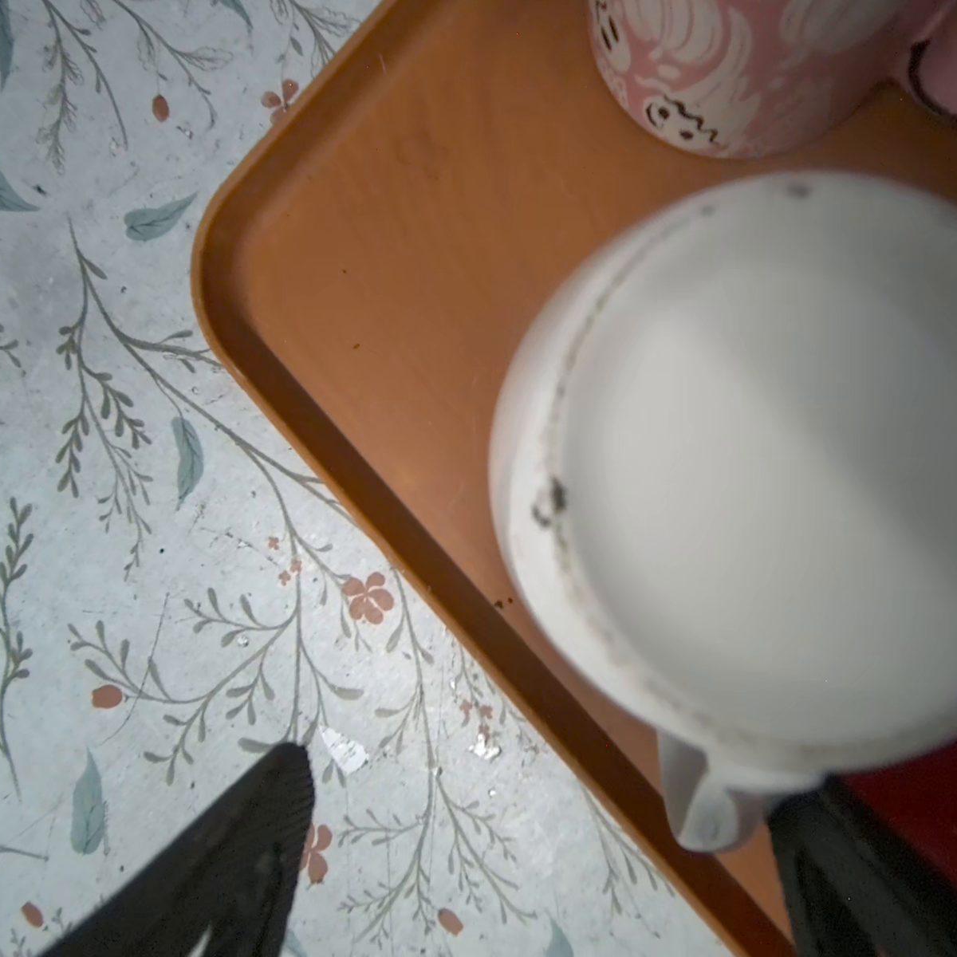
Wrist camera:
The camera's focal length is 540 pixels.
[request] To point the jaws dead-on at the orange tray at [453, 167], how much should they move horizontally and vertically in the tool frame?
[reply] 2.3 cm left and 9.0 cm up
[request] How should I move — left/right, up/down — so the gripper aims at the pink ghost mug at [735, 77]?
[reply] 4.6 cm right and 10.6 cm up
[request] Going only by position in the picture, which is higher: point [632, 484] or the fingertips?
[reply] point [632, 484]
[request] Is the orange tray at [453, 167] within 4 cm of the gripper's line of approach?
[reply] no
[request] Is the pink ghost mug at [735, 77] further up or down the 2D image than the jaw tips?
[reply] up
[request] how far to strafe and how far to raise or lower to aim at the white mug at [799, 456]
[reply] 2.6 cm right and 6.5 cm up
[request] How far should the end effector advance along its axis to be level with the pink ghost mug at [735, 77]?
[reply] approximately 8.3 cm
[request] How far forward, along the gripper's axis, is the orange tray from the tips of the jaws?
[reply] approximately 11.9 cm
